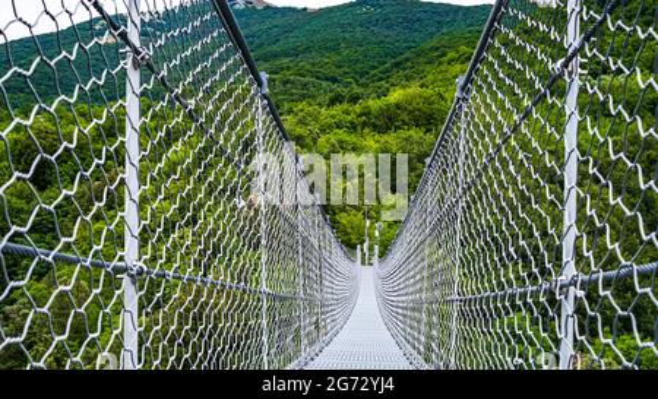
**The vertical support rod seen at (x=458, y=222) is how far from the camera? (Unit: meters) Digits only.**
4.6

